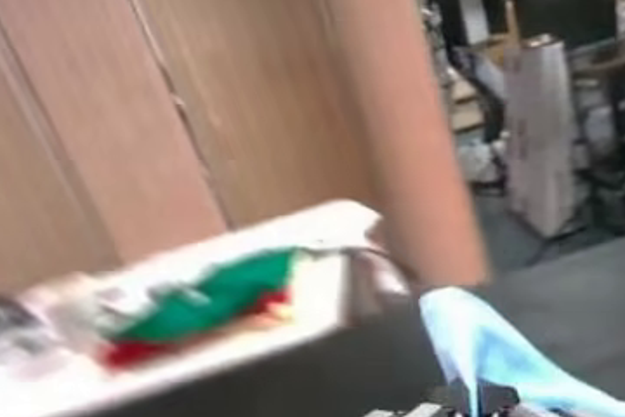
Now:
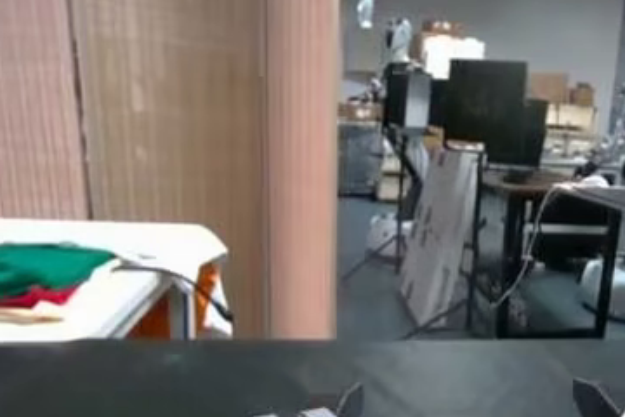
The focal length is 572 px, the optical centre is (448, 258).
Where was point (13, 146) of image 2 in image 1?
[145, 187]
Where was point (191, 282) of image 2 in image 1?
[374, 251]
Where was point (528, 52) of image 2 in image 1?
out of view
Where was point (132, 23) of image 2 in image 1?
[204, 31]
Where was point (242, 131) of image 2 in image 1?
[332, 101]
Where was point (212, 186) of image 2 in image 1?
[324, 164]
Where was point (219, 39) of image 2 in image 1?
[283, 17]
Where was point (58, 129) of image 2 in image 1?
[177, 157]
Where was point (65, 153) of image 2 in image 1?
[191, 177]
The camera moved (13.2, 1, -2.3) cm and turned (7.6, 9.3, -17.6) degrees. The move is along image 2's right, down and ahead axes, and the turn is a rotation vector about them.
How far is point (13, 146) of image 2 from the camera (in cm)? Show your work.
In image 1: (145, 187)
Lens distortion: too large to triangulate
Depth ≈ 157.3 cm
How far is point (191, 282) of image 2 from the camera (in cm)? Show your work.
In image 1: (374, 251)
Lens distortion: small
Without the rotation = (374, 251) rotated by (-7.6, -9.3, 17.6) degrees = (272, 290)
Shift in x = 272 − 191 = 81 px
Pixels from centre = 272 − 448 = -176 px
Depth = (focal length × move right − pixels from centre × move ahead) / shift = (572 × 13.2 − (-176) × (-2.3)) / 81 = (7550.4 − 404.8) / 81 = 7145.6 / 81 = 88.2 cm
